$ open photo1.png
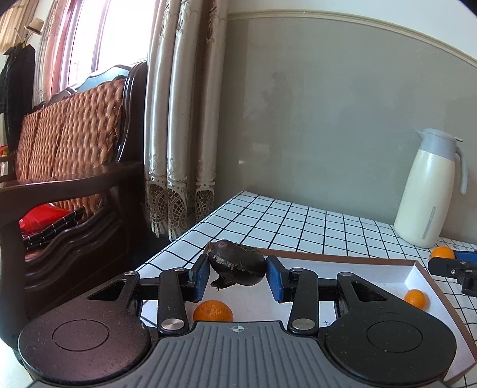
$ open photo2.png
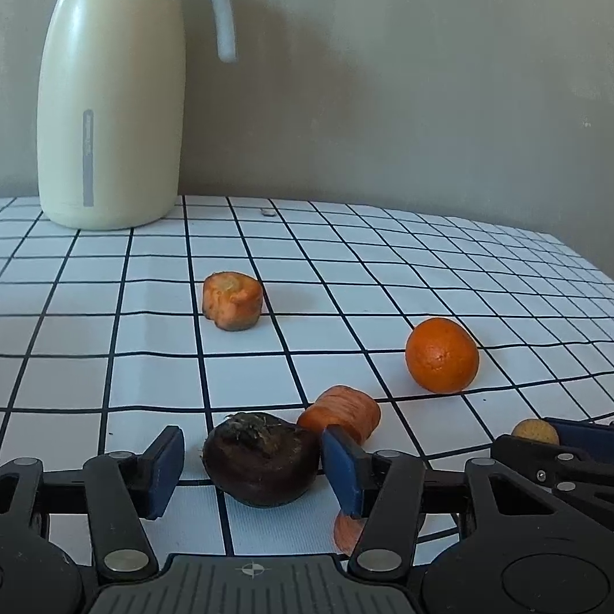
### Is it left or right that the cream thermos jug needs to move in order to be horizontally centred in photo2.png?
right

